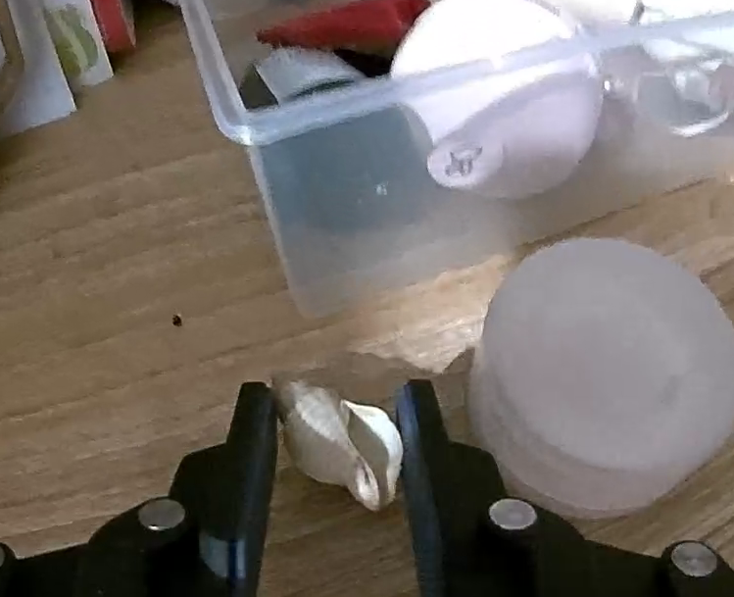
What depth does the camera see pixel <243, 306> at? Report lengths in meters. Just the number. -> 0.169
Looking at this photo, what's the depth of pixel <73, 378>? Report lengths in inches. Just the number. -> 6.1
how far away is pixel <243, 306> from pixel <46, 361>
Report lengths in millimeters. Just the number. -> 62
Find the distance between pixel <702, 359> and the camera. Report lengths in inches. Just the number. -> 4.7
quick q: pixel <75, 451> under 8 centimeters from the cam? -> No.
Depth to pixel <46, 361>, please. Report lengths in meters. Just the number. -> 0.159
